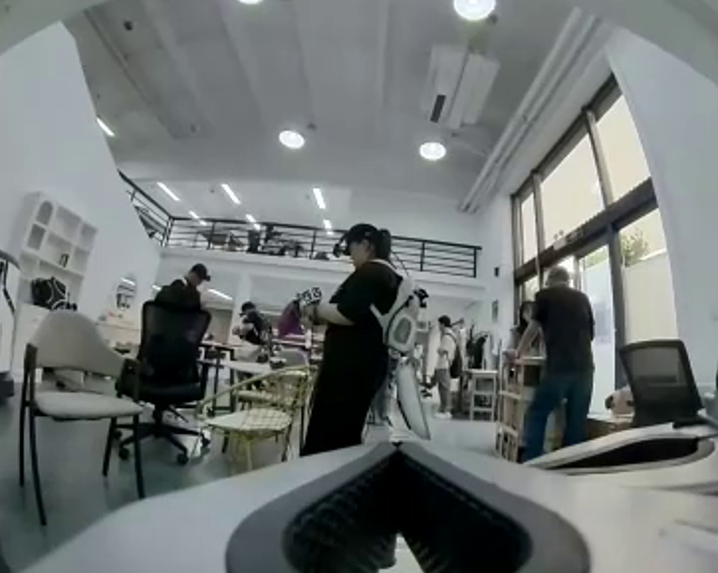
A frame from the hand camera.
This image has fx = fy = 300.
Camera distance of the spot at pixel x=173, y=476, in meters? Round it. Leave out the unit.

1.32

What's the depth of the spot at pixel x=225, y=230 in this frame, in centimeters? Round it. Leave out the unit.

674

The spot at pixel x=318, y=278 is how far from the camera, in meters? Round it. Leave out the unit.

6.29

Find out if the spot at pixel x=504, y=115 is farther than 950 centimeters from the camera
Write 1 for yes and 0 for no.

0

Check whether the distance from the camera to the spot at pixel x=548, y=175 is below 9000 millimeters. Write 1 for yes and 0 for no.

1

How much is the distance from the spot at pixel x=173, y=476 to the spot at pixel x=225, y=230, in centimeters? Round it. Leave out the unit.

626

